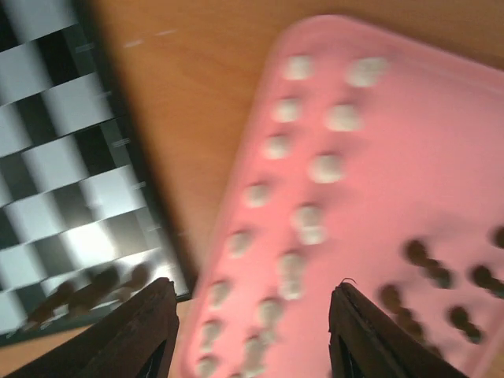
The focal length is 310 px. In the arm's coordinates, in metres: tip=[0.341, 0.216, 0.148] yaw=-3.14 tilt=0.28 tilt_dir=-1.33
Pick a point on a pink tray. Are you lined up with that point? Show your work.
Pink tray: pixel (422, 163)
Spot straight below the gripper: (269, 202)
Gap right in the picture ≈ 0.106 m
Gap up in the picture ≈ 0.029 m
Picture right, in the arm's axes = (cos(yaw), sin(yaw)) = (cos(-3.14), sin(-3.14)) = (-1.000, -0.002)
Picture up, in the arm's axes = (-sin(yaw), cos(yaw)) = (0.002, -1.000)
Move = gap right * picture right + gap up * picture up = 0.106 * (-1.000, -0.002) + 0.029 * (0.002, -1.000) = (-0.106, -0.029) m
New position = tip + move = (0.341, 0.216) + (-0.106, -0.029) = (0.235, 0.187) m
Length of the move = sqrt((-0.106)^2 + (-0.029)^2) = 0.110 m
Lined up (within 0.02 m)? 0.110 >= 0.02, so no
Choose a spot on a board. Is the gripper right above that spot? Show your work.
Board: pixel (81, 212)
Spot straight below the gripper: (269, 202)
Gap right in the picture ≈ -0.136 m
Gap up in the picture ≈ -0.008 m
Picture right, in the arm's axes = (cos(yaw), sin(yaw)) = (cos(-3.14), sin(-3.14)) = (-1.000, -0.002)
Picture up, in the arm's axes = (-sin(yaw), cos(yaw)) = (0.002, -1.000)
Move = gap right * picture right + gap up * picture up = -0.136 * (-1.000, -0.002) + (-0.008) * (0.002, -1.000) = (0.136, 0.008) m
New position = tip + move = (0.341, 0.216) + (0.136, 0.008) = (0.477, 0.224) m
Length of the move = sqrt(0.136^2 + 0.008^2) = 0.136 m
Lined up (within 0.02 m)? 0.136 >= 0.02, so no
